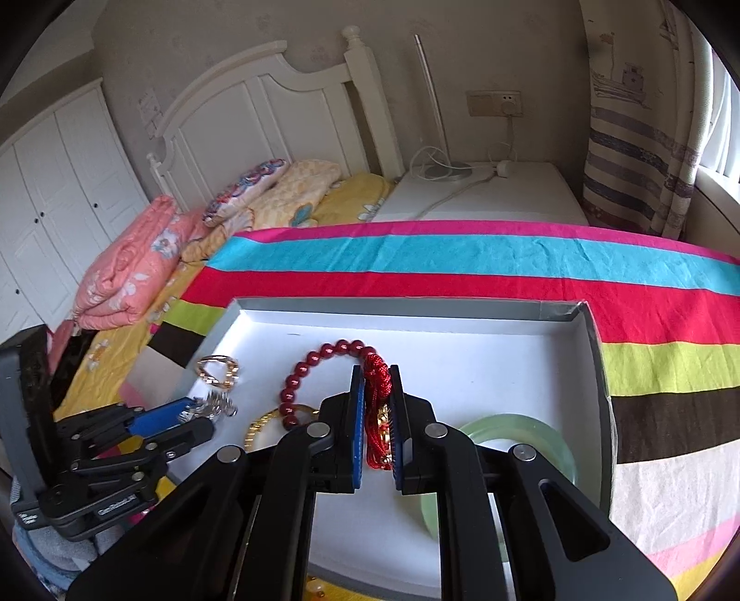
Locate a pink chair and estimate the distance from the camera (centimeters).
I can't spot any pink chair.
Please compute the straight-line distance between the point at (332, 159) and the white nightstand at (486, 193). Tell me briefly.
Looks like 59.8 centimetres.
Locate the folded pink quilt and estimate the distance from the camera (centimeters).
(134, 264), 74.5 centimetres
